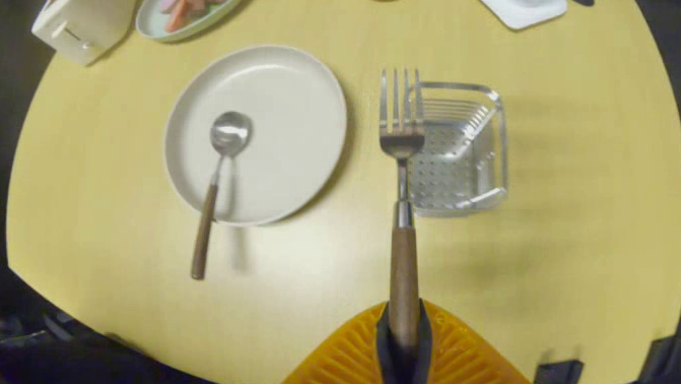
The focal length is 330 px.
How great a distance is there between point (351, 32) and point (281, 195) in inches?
9.56

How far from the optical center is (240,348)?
32.3 centimetres

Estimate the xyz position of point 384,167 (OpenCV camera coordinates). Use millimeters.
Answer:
(44, -29, 334)

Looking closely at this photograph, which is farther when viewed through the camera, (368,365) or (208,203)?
(208,203)

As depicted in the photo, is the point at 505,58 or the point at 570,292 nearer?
the point at 570,292

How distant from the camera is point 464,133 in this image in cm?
32.1

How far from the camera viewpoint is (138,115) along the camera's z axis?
1.304ft

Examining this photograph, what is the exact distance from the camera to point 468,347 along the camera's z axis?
3.65 inches

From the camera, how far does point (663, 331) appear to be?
0.244m

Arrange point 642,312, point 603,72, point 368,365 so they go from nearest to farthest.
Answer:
1. point 368,365
2. point 642,312
3. point 603,72

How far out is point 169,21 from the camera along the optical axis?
0.407 m

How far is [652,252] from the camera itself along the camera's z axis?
269mm

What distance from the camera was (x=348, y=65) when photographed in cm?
36.1

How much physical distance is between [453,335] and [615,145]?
0.371m

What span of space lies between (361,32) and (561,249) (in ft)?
1.232

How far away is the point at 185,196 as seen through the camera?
329 mm

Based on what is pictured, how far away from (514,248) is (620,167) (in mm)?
187

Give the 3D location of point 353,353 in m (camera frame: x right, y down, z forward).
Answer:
(0.002, 0.060, 0.097)

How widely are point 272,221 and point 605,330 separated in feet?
1.341

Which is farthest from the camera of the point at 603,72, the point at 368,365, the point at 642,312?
the point at 603,72

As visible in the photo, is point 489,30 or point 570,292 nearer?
point 570,292

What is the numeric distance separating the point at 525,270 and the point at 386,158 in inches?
7.78

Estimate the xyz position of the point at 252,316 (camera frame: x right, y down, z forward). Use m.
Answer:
(-0.100, 0.151, 0.327)
